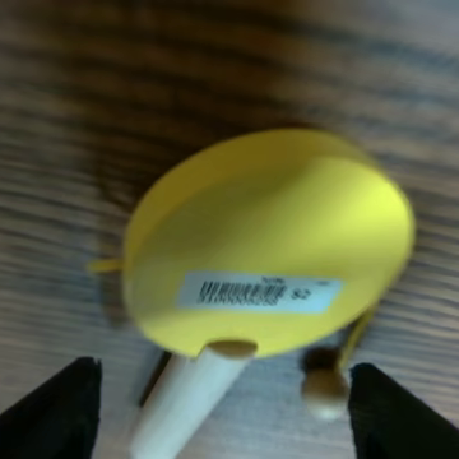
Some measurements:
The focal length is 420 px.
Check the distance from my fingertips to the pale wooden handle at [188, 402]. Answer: 1.0cm.
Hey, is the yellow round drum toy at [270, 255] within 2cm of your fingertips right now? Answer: No.
